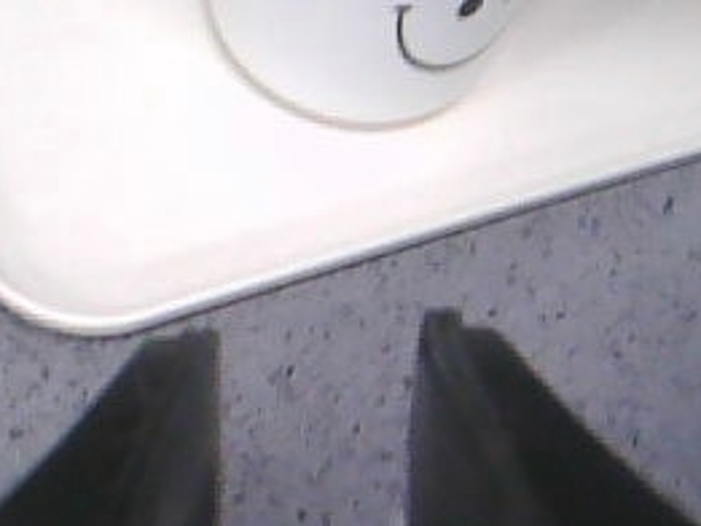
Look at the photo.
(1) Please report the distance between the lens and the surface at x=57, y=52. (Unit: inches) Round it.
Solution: 14 in
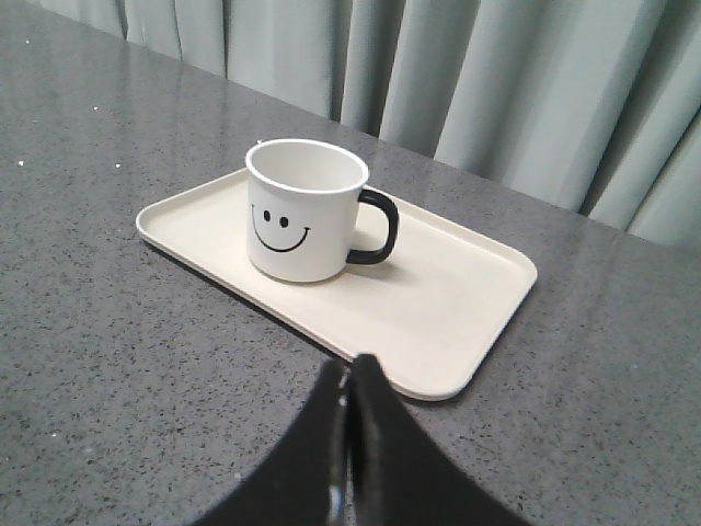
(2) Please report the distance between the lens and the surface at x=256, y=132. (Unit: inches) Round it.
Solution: 26 in
